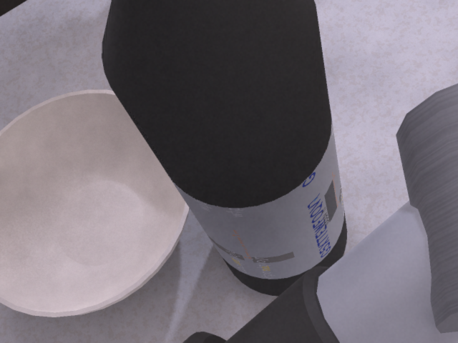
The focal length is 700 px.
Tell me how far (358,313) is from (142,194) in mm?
295

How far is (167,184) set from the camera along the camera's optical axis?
49.8 cm

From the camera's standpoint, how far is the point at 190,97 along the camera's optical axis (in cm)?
25.0

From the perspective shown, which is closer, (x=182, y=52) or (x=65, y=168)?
(x=182, y=52)

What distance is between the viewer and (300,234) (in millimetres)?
372

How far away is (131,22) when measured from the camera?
0.242 metres

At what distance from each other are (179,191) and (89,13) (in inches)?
12.34

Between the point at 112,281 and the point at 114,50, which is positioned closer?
the point at 114,50

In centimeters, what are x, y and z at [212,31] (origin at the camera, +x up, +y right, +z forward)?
(4.8, -0.5, 23.5)

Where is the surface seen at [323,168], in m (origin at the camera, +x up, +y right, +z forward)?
(0.002, 0.045, 0.336)

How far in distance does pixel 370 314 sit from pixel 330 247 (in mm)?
186

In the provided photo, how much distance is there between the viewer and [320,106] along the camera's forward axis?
0.971 ft

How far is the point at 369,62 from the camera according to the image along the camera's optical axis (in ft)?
1.728

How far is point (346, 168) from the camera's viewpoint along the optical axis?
493 millimetres

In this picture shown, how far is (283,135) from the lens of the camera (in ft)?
0.917

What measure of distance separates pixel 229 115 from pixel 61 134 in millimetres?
294

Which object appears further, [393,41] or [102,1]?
[102,1]
